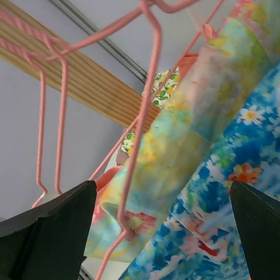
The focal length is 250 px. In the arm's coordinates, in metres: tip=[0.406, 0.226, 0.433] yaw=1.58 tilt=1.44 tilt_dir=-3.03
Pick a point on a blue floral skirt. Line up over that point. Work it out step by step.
Blue floral skirt: pixel (264, 145)
Where the gripper would land: (225, 220)
Gap right in the image ≈ 0.049 m
Gap up in the image ≈ 0.049 m
Image right, in the arm's axes = (cos(yaw), sin(yaw)) = (cos(1.58), sin(1.58)) = (-0.009, 1.000)
Image up, in the arm's axes = (-sin(yaw), cos(yaw)) = (-1.000, -0.009)
Move = gap right × image right + gap up × image up = 0.049 × (-0.009, 1.000) + 0.049 × (-1.000, -0.009) = (-0.049, 0.049) m
Goal = tip + move = (0.406, 0.226) + (-0.049, 0.049) = (0.357, 0.275) m
Length of the move = √((-0.049)² + 0.049²) = 0.069 m
Lined up to begin with (within 0.02 m)? 0.069 ≥ 0.02, so no
